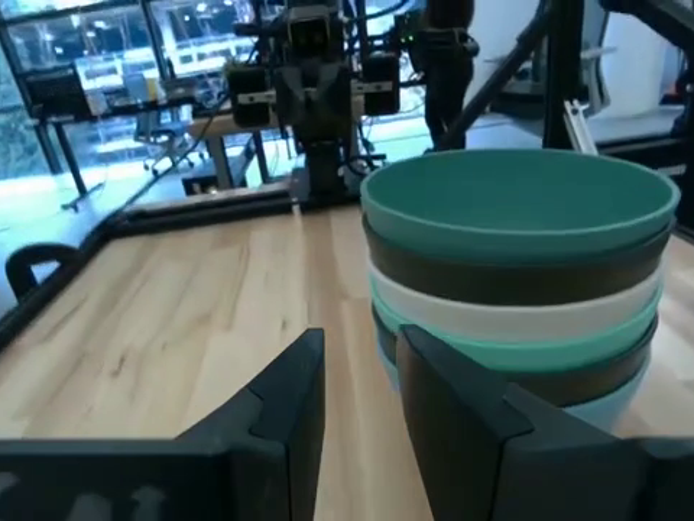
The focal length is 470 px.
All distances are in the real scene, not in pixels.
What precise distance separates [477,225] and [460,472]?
0.866ft

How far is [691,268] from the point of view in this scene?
0.464 m

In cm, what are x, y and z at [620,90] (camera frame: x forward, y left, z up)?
(446.6, -251.0, 156.1)

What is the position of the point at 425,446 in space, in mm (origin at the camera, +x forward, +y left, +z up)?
(86, -14, -34)

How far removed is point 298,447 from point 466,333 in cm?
16.2

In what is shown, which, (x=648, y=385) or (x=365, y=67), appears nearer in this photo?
(x=648, y=385)

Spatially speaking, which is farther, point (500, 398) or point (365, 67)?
point (365, 67)

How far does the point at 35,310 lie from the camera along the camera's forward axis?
1.744 ft

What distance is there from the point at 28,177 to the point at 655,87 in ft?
20.343

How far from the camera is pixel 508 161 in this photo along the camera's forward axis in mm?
305

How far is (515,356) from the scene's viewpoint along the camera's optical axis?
0.208m

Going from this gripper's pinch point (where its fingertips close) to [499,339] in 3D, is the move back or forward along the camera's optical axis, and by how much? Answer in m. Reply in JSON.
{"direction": "forward", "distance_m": 0.098}

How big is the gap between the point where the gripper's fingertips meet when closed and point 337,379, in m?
0.273

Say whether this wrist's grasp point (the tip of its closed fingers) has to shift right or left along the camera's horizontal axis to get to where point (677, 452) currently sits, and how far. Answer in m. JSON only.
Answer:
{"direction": "right", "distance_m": 0.022}

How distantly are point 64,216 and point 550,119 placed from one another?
4465 mm

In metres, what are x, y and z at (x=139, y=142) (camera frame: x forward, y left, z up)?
(4.786, 2.185, 1.238)

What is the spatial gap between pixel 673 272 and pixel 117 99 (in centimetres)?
467.0

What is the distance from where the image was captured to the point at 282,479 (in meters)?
0.051

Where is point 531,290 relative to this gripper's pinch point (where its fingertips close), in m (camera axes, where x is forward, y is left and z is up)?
(0.086, -0.072, 0.008)

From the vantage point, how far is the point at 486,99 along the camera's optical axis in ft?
2.311

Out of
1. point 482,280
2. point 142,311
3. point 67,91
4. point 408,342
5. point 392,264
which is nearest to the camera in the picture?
point 408,342

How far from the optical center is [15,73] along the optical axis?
4.117 m

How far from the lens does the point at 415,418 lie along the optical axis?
92 millimetres

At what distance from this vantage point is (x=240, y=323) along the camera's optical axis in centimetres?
46.4

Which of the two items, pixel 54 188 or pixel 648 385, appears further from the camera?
pixel 54 188

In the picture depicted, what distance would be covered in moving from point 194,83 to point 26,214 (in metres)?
2.115

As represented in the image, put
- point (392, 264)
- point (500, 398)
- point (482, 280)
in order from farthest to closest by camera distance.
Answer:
point (392, 264)
point (482, 280)
point (500, 398)
